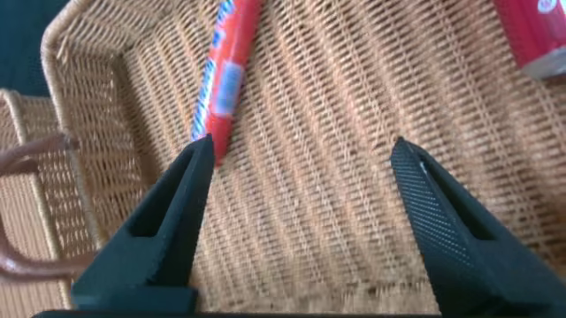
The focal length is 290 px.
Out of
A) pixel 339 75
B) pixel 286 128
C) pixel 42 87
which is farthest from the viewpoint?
pixel 42 87

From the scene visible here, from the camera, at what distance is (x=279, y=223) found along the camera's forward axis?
234mm

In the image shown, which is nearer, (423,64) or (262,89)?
(423,64)

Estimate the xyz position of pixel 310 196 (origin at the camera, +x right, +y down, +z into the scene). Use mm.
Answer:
(23, 27, 221)

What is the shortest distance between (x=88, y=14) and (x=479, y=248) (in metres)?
0.317

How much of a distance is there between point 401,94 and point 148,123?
24.1cm

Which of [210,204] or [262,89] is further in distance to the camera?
[210,204]

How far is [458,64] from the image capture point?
17.2cm

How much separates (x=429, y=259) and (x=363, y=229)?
107 mm

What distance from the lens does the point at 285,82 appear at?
0.226m

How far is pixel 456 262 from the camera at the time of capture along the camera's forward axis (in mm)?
82

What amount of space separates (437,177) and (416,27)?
4.88 inches

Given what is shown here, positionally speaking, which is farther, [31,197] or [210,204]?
[31,197]

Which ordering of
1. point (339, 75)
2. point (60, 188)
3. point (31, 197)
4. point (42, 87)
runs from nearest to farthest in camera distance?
point (339, 75), point (60, 188), point (42, 87), point (31, 197)

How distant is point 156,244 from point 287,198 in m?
0.158

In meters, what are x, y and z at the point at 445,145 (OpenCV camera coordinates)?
(0.103, -0.010, 0.178)

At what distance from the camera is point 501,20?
0.140 metres

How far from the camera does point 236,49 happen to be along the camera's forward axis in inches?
8.80

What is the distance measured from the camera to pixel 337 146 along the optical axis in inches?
8.27

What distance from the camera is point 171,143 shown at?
11.12 inches

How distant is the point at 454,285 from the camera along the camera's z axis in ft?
0.273

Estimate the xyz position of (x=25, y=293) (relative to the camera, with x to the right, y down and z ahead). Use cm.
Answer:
(-38.8, 20.0, 43.2)

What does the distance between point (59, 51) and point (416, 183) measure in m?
0.315
